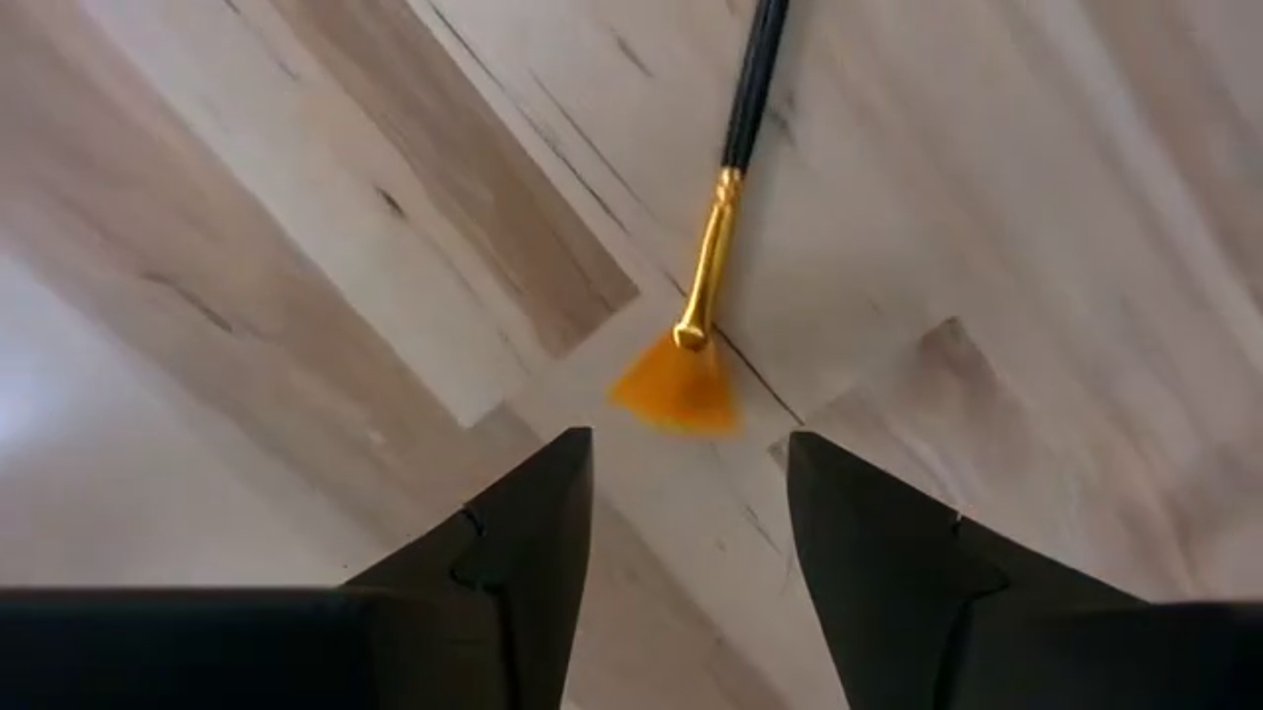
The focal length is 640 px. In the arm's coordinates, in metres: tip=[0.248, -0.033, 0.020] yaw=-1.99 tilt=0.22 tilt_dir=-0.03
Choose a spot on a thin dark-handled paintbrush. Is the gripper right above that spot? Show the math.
Thin dark-handled paintbrush: at (677, 391)
Going straight down, the gripper lands at: (694, 446)
Offset right in the image: about -0.004 m
Offset up in the image: about 0.010 m
Image right, in the arm's axes = (cos(yaw), sin(yaw)) = (cos(-1.99), sin(-1.99)) = (-0.407, -0.913)
Image up, in the arm's axes = (-sin(yaw), cos(yaw)) = (0.913, -0.407)
Move = offset right * image right + offset up * image up = -0.004 * (-0.407, -0.913) + 0.010 * (0.913, -0.407) = (0.011, 0.000) m
Target = tip + move = (0.248, -0.033) + (0.011, 0.000) = (0.259, -0.033) m
Distance to move = sqrt(0.011^2 + 0.000^2) = 0.011 m
Lined up (within 0.02 m)? 0.011 < 0.02, so yes
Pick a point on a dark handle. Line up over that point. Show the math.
Dark handle: at (764, 58)
Going straight down, the gripper lands at: (694, 446)
Offset right in the image: about 0.011 m
Offset up in the image: about 0.069 m
Image right, in the arm's axes = (cos(yaw), sin(yaw)) = (cos(-1.99), sin(-1.99)) = (-0.407, -0.913)
Image up, in the arm's axes = (-sin(yaw), cos(yaw)) = (0.913, -0.407)
Move = offset right * image right + offset up * image up = 0.011 * (-0.407, -0.913) + 0.069 * (0.913, -0.407) = (0.059, -0.038) m
Target = tip + move = (0.248, -0.033) + (0.059, -0.038) = (0.307, -0.071) m
Distance to move = sqrt(0.059^2 + (-0.038)^2) = 0.070 m
Lined up before moving (within 0.02 m)? 0.070 >= 0.02, so no
